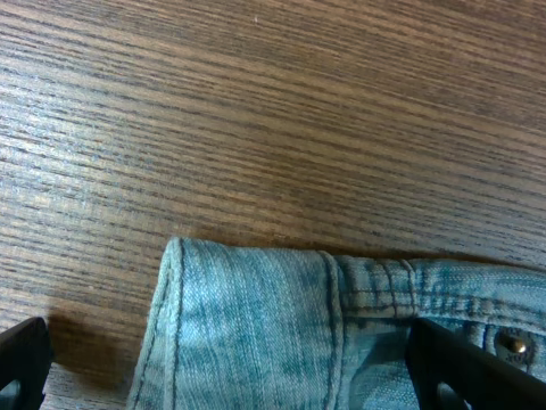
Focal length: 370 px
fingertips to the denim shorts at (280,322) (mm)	14
